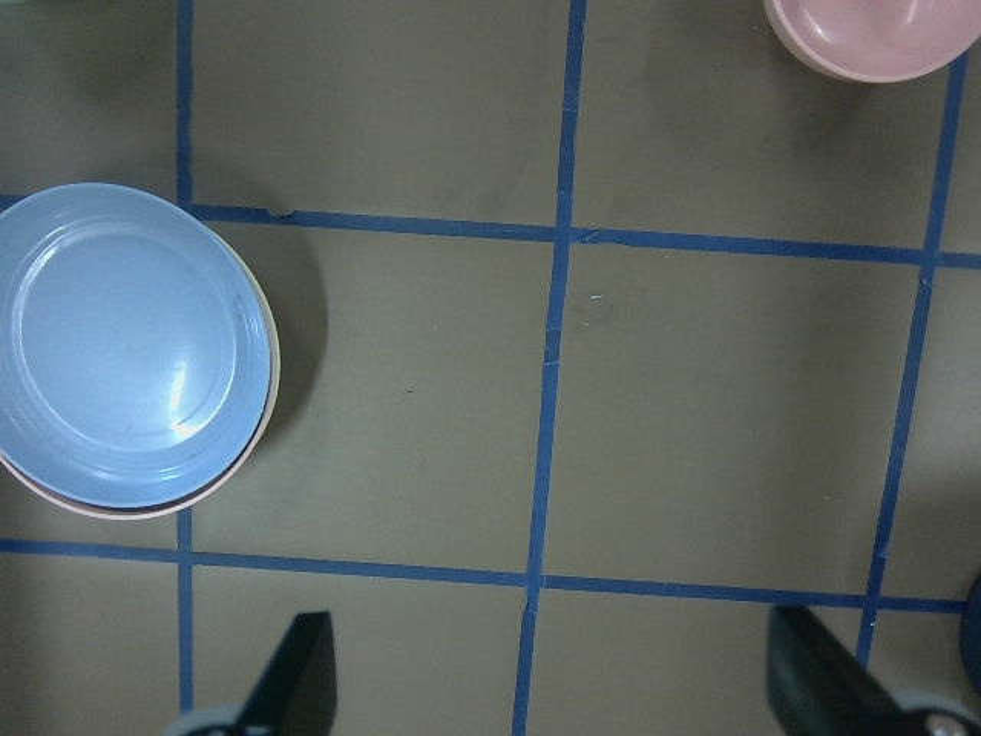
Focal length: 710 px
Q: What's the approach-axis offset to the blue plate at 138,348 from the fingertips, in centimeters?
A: 31.7
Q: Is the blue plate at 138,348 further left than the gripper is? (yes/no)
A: Yes.
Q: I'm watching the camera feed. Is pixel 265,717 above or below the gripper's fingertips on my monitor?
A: Below.
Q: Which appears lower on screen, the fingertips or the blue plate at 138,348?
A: The fingertips.
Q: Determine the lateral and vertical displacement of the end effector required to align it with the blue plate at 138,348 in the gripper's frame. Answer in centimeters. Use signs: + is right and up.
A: (-24.8, 3.6)
